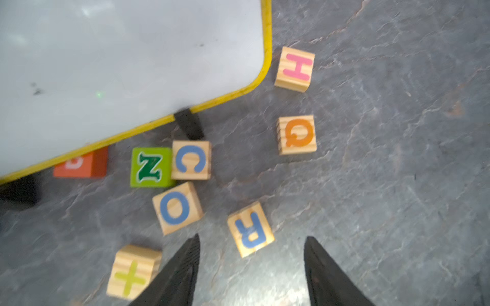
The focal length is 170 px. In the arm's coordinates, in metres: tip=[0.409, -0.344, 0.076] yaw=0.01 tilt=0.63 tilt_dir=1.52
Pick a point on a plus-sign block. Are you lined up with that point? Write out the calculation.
Plus-sign block: pixel (134, 271)
Going straight down, the gripper lands at: (244, 227)
Gap right in the picture: about -0.084 m
Gap up in the picture: about -0.029 m
Picture right, in the arm's axes = (cos(yaw), sin(yaw)) = (cos(0.01), sin(0.01)) = (1.000, 0.010)
Picture up, in the arm's axes = (-sin(yaw), cos(yaw)) = (-0.010, 1.000)
Move = gap right * picture right + gap up * picture up = -0.084 * (1.000, 0.010) + (-0.029) * (-0.010, 1.000) = (-0.084, -0.030) m
Target = tip + move = (0.409, -0.344) + (-0.084, -0.030) = (0.325, -0.374) m
Length of the move = sqrt((-0.084)^2 + (-0.030)^2) = 0.089 m
Lined up (within 0.02 m)? 0.089 >= 0.02, so no
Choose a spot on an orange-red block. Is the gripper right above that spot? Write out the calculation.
Orange-red block: pixel (82, 166)
Going straight down, the gripper lands at: (244, 227)
Gap right in the picture: about -0.130 m
Gap up in the picture: about 0.045 m
Picture right, in the arm's axes = (cos(yaw), sin(yaw)) = (cos(0.01), sin(0.01)) = (1.000, 0.010)
Picture up, in the arm's axes = (-sin(yaw), cos(yaw)) = (-0.010, 1.000)
Move = gap right * picture right + gap up * picture up = -0.130 * (1.000, 0.010) + 0.045 * (-0.010, 1.000) = (-0.130, 0.044) m
Target = tip + move = (0.409, -0.344) + (-0.130, 0.044) = (0.279, -0.300) m
Length of the move = sqrt((-0.130)^2 + 0.044^2) = 0.137 m
Lined up (within 0.02 m)? 0.137 >= 0.02, so no
